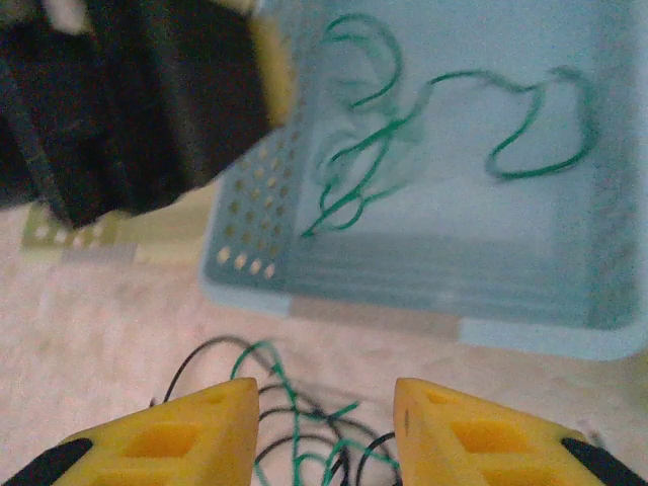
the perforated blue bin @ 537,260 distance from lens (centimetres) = 22.7
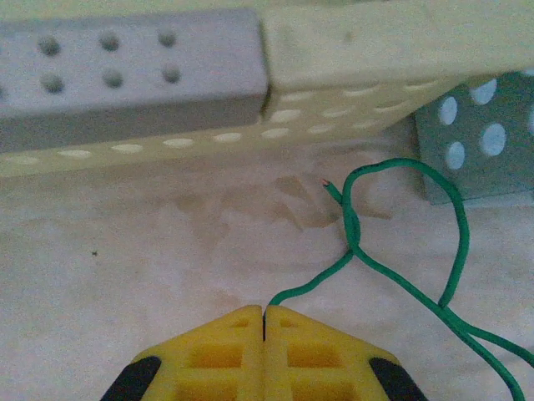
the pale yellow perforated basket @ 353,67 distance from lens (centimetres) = 3.9
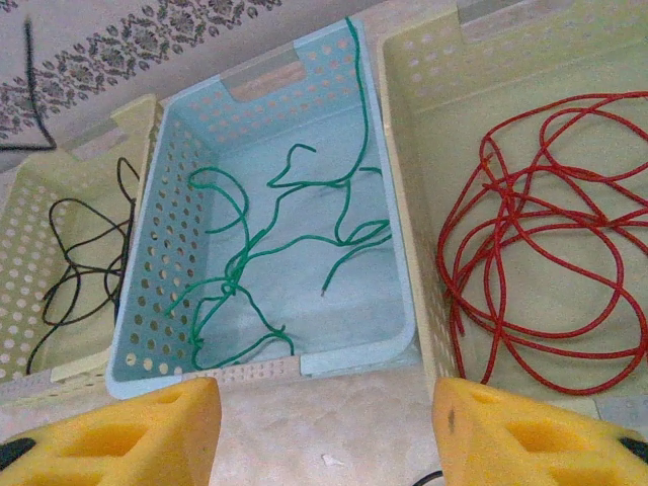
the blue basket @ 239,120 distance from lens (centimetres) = 41.8
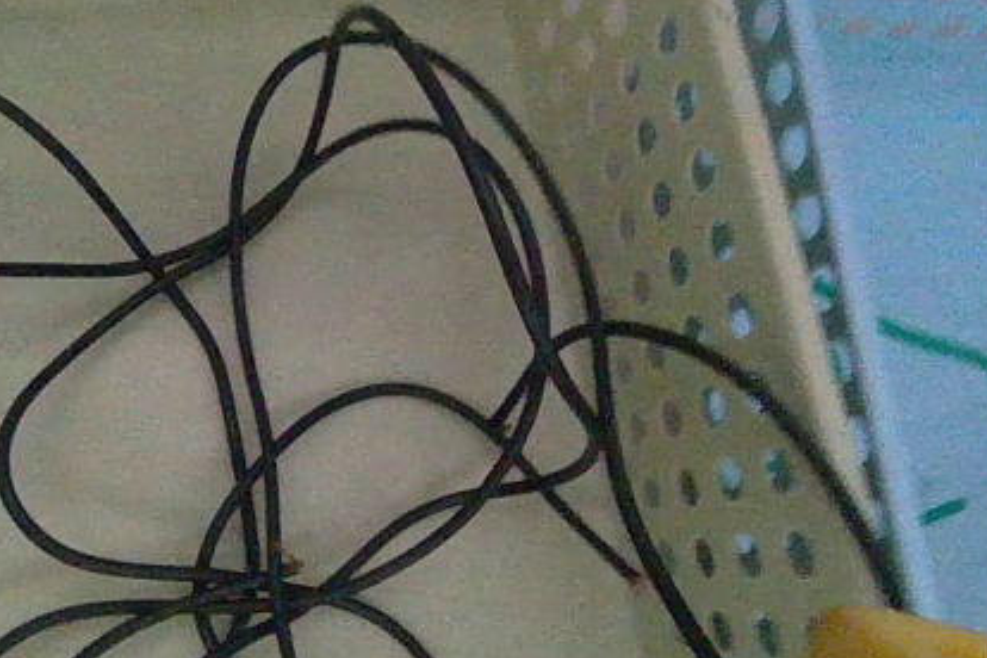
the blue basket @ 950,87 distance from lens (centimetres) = 28.0
